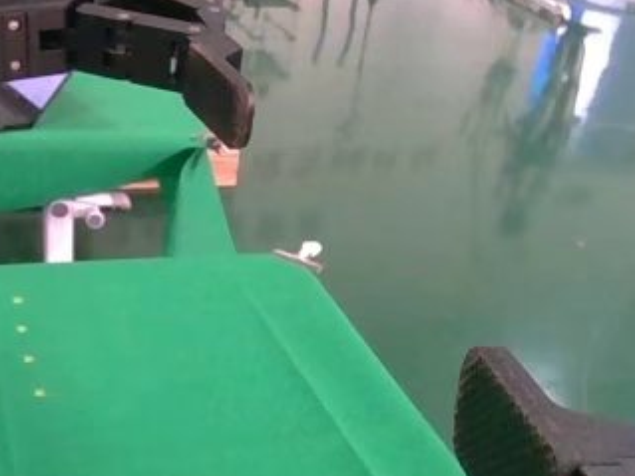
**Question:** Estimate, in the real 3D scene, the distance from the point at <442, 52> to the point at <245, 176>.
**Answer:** 1.56 meters

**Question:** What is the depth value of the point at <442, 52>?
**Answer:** 3.99 meters

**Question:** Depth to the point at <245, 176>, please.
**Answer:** 2.75 meters

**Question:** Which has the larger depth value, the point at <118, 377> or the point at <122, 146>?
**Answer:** the point at <122, 146>

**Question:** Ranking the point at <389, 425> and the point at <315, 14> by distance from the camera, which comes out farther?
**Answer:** the point at <315, 14>

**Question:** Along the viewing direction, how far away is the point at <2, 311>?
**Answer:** 0.95 meters

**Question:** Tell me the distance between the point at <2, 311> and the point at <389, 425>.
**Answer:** 0.45 meters

